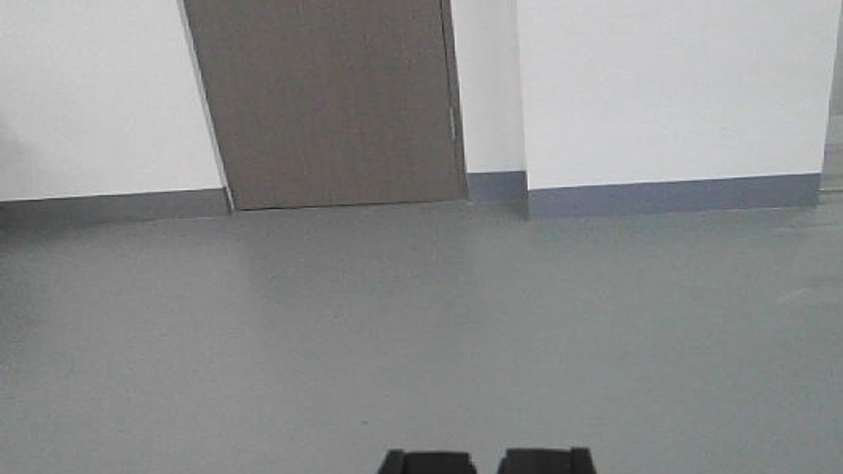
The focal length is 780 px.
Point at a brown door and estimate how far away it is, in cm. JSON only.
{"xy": [325, 78], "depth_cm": 266.8}
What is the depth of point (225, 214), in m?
2.91
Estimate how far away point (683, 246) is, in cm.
228.8
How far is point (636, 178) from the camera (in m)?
2.49
